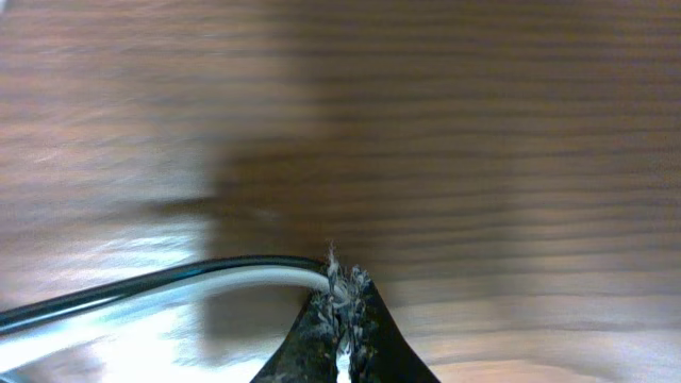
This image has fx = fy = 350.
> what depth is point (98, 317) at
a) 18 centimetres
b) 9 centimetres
b
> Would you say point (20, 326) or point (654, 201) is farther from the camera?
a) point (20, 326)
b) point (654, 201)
b
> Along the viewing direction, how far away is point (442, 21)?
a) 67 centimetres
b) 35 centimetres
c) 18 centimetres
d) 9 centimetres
d
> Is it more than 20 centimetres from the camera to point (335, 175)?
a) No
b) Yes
a
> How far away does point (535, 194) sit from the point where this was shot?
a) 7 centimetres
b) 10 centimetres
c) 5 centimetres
b
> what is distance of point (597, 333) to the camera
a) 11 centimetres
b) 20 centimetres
a
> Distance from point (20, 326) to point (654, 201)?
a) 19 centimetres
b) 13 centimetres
a
